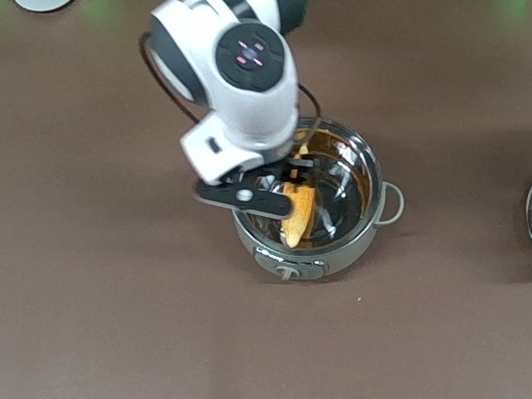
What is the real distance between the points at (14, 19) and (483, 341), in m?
1.076
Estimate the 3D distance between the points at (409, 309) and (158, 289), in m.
0.423
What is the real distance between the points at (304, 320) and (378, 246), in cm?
17.7
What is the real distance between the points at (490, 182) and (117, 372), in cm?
71.3
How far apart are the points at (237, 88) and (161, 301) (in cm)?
58.8
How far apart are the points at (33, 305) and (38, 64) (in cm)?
47.3
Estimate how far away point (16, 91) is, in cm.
121.9
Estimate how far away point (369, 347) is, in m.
1.039
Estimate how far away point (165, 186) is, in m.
1.146
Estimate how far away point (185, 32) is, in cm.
61.7
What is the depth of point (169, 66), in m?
0.632
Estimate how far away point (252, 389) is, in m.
1.019
